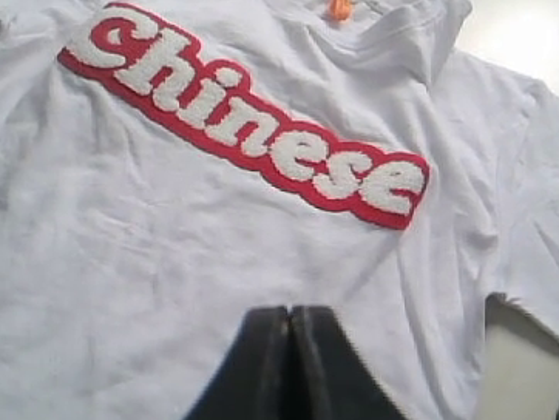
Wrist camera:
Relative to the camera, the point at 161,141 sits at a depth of 20.7 in.
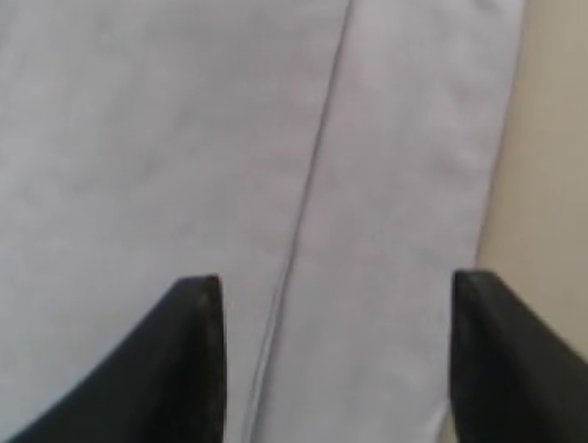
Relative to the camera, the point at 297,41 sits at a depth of 8.5 in.
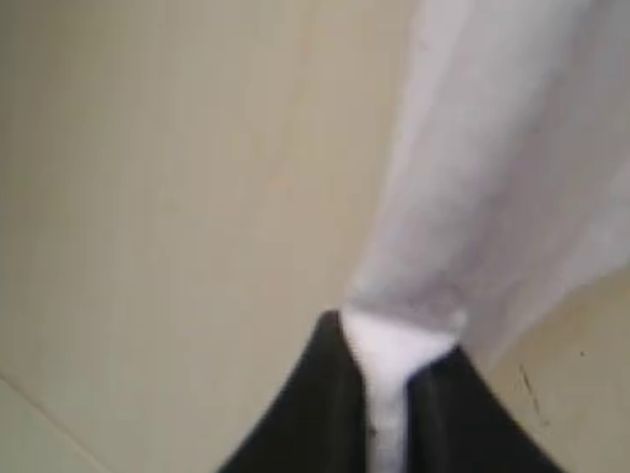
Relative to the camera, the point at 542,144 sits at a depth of 11.7 in.
